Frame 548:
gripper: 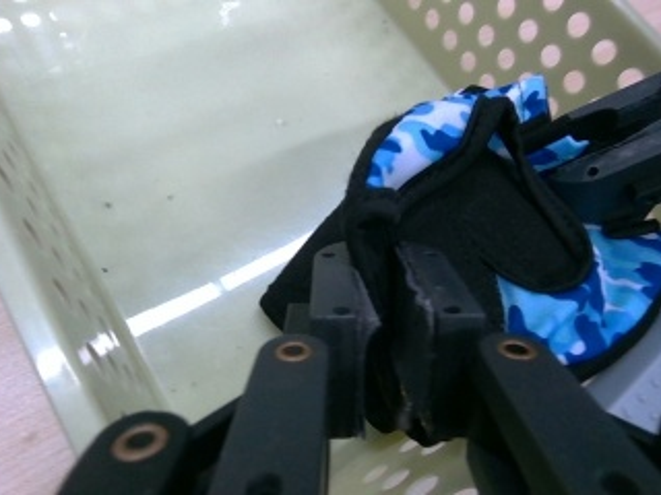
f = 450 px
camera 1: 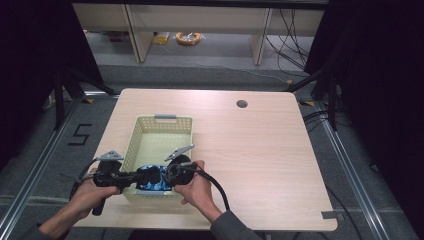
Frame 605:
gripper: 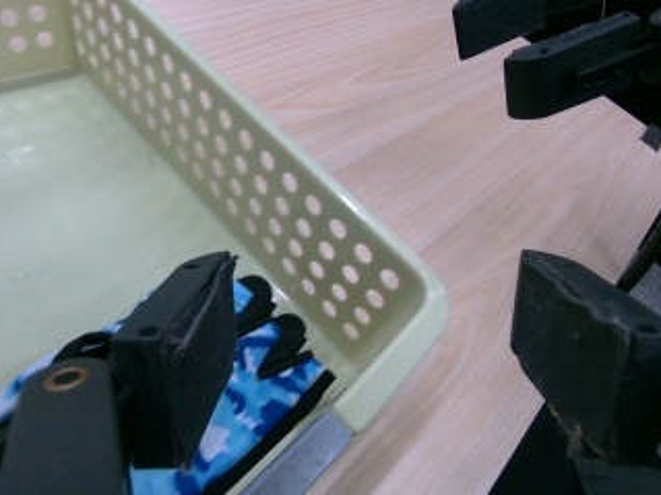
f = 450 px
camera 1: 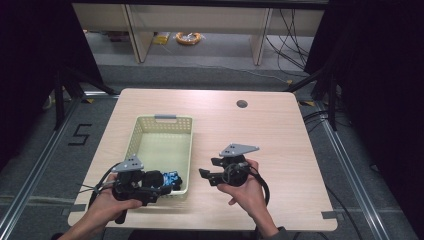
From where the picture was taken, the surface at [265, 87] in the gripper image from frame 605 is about 34.5 centimetres away.
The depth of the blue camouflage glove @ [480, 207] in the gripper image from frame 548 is 10.1 centimetres.
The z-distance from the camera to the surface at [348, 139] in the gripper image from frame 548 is 21.2 centimetres.
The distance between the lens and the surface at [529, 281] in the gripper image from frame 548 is 9.6 centimetres.
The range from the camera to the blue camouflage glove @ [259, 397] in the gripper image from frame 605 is 16.3 centimetres.
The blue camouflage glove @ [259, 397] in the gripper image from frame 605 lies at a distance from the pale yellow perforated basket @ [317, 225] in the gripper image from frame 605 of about 7.5 centimetres.
